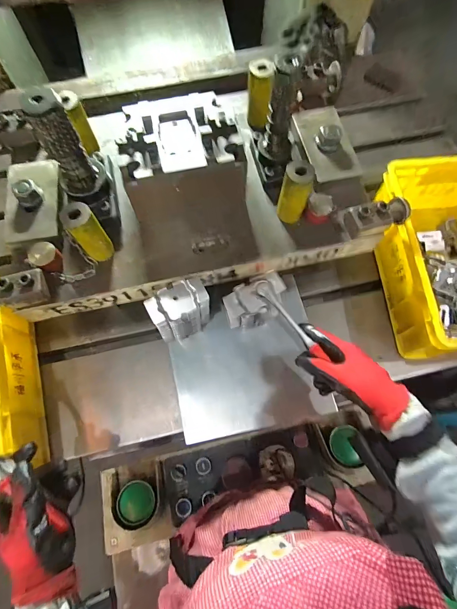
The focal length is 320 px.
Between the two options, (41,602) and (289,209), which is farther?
(289,209)

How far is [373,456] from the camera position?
40.3cm

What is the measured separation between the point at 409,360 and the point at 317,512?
32.3 cm

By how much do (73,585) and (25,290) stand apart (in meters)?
0.362

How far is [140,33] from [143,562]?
183.9cm

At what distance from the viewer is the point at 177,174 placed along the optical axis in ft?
1.586

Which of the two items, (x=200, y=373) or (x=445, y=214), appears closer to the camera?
(x=200, y=373)

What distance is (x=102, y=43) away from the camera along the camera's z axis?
38.54 inches

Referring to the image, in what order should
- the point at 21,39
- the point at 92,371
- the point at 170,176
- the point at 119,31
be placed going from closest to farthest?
the point at 170,176 < the point at 92,371 < the point at 21,39 < the point at 119,31

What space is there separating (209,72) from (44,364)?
74.1 centimetres

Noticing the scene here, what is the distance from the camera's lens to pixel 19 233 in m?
0.510

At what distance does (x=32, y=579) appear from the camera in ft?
1.023

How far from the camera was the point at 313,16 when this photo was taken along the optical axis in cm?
73.2

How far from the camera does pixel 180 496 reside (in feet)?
2.022

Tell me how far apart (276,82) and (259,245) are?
218 millimetres

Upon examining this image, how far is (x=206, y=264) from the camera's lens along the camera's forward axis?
1.720 feet

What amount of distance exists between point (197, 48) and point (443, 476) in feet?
4.034

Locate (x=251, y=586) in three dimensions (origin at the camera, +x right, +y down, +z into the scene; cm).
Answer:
(1.7, 21.3, 24.0)

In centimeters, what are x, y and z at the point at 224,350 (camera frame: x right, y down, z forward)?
(-0.8, 8.5, 59.7)

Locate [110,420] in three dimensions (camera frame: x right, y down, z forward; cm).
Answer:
(-20.4, 19.9, 55.3)

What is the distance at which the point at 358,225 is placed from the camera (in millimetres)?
499

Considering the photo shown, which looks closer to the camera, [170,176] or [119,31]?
[170,176]

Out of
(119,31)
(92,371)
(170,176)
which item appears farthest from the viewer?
(119,31)
